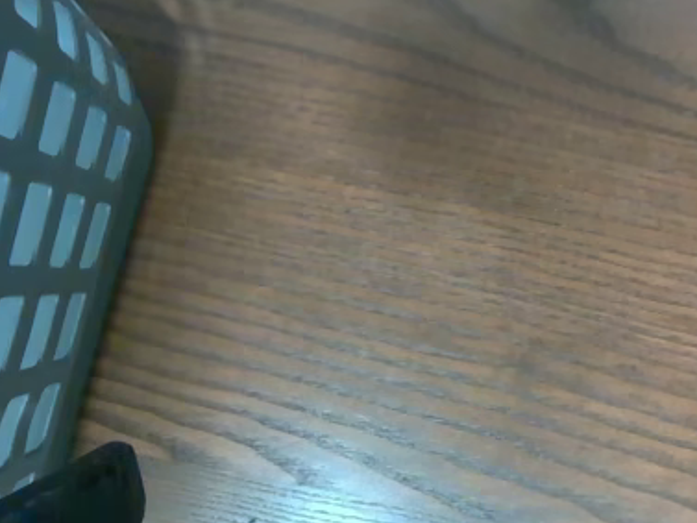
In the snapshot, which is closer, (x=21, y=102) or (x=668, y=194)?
(x=21, y=102)

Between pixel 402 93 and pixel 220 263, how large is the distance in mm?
119

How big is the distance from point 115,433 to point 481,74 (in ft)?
0.799

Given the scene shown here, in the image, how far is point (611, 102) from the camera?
0.896 ft

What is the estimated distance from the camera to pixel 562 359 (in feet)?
0.880

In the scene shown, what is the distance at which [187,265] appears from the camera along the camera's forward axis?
298mm

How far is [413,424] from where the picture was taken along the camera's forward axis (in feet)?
0.908

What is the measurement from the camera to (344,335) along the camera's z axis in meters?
0.284

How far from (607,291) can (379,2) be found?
17.7 cm

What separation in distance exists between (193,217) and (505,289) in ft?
0.501

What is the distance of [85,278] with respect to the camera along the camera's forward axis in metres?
0.251

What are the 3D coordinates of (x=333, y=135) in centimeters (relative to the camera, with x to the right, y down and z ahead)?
(-0.6, -6.0, 29.2)

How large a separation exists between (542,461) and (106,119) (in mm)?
232

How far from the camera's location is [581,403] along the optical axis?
0.265 meters

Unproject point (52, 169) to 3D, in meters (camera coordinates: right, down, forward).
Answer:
(-0.094, -0.030, 0.207)

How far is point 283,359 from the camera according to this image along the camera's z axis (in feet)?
0.945

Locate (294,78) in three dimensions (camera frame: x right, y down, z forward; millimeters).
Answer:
(-25, -88, 297)

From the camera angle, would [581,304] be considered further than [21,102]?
Yes

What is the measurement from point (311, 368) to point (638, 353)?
153 mm

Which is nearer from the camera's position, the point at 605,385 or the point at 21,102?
the point at 21,102

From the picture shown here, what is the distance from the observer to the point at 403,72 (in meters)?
0.289
